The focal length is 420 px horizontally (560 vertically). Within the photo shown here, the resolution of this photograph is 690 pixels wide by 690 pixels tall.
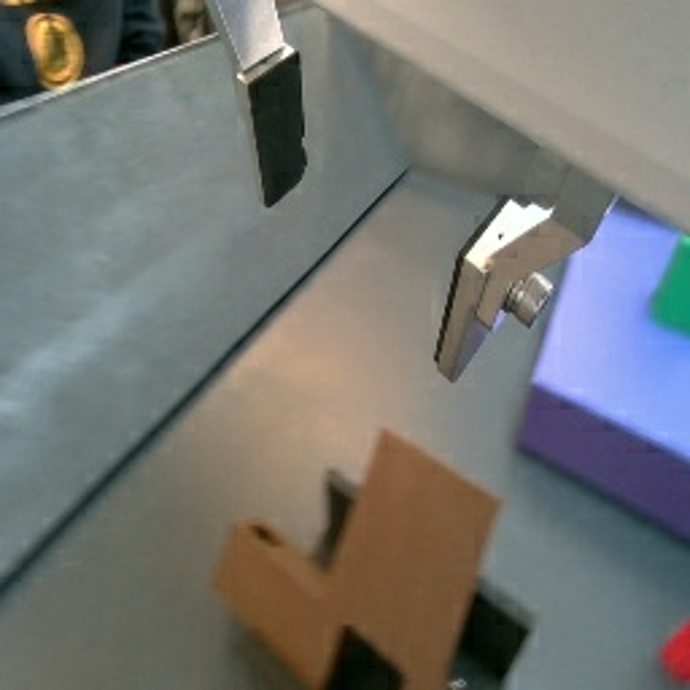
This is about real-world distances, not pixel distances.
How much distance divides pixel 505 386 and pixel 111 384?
313 mm

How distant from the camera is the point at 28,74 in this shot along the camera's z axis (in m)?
0.62

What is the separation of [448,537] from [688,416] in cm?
19.1

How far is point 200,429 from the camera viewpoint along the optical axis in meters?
0.33

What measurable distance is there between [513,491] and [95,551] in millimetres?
284

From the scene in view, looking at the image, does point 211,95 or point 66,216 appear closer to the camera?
point 66,216

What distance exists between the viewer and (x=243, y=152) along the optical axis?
1.404 ft

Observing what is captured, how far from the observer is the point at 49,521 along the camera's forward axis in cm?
27.2

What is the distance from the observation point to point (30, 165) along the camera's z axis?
31.0cm

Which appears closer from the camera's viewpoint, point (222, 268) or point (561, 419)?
point (561, 419)

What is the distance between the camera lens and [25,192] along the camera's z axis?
30.4cm

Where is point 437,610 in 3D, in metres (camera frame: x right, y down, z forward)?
(0.044, 0.088, 0.185)

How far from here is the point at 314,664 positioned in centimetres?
19.9

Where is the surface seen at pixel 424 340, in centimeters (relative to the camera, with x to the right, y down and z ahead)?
(8.1, -0.2, 39.0)

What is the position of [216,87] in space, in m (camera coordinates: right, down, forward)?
(-0.123, -0.196, 0.426)

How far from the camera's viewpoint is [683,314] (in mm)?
305

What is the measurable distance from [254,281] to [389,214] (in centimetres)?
20.8

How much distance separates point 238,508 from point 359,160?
370 mm

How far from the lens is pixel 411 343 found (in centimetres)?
38.8

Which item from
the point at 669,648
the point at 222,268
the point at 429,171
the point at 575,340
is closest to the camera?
the point at 669,648

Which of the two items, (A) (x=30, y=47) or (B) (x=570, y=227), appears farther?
(A) (x=30, y=47)

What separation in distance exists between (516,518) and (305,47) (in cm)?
46.3

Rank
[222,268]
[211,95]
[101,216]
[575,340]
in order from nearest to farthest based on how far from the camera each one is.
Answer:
[575,340] → [101,216] → [222,268] → [211,95]
